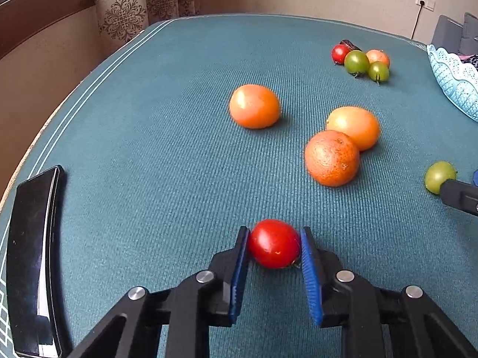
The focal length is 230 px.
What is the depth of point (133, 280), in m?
0.11
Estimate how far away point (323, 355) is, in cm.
9.3
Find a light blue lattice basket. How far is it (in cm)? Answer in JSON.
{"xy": [449, 75], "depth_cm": 22.3}
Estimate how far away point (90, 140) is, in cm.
17.0
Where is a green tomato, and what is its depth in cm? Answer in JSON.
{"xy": [439, 172], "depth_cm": 15.1}
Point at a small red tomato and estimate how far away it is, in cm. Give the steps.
Location: (274, 242)
Edges: (274, 219), (274, 268)
Apparent size = 268 - 219 = 49 px
Actual size ~ 2.5 cm
Depth = focal length * actual size / apparent size = 230 * 2.5 / 49 = 11.7 cm
